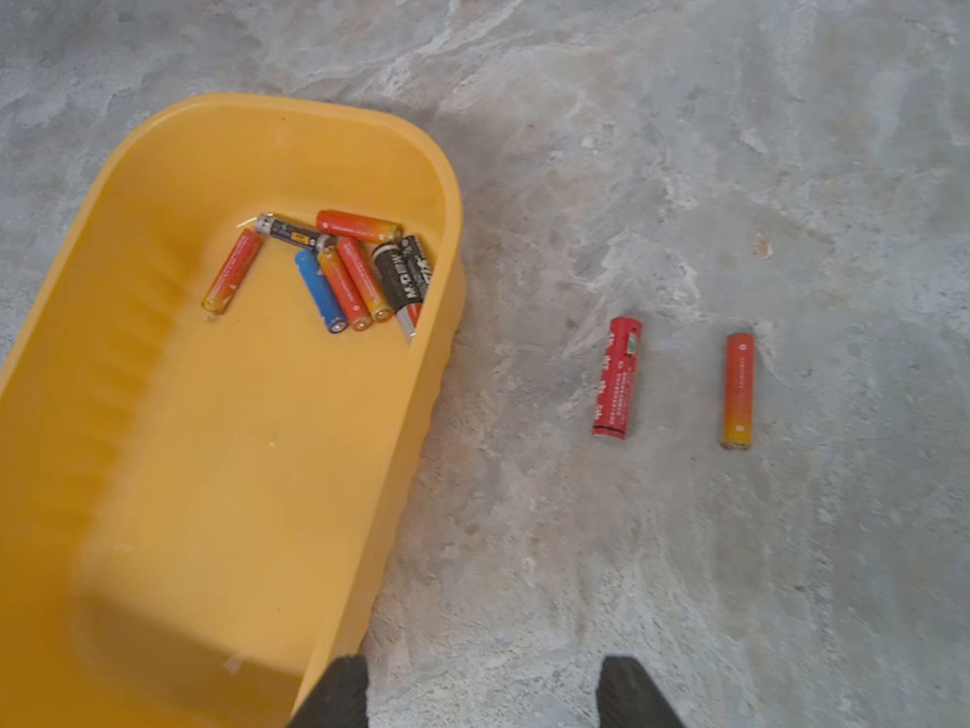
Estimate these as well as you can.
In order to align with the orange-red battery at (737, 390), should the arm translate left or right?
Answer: right
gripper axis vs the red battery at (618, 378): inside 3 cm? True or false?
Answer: False.
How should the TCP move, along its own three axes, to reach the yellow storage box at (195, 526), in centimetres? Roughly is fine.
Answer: left by 13, down by 9, forward by 14
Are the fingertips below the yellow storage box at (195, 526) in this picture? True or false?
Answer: True.
